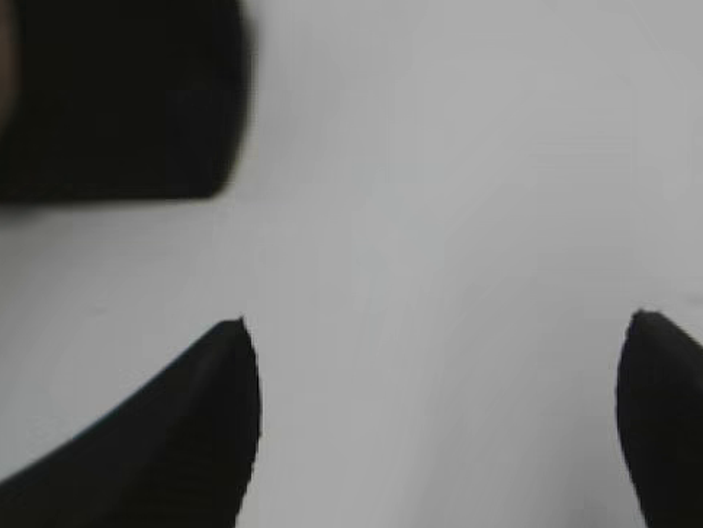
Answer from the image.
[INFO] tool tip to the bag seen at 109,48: 298 millimetres
